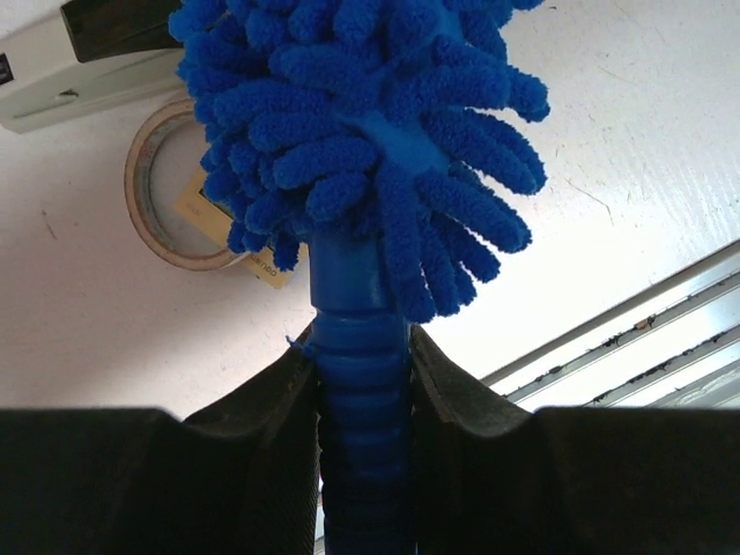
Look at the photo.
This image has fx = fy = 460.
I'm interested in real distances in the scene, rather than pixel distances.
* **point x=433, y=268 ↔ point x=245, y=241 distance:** 5.0 cm
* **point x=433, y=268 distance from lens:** 10.7 cm
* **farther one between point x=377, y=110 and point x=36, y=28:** point x=36, y=28
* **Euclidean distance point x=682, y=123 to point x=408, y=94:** 22.4 cm
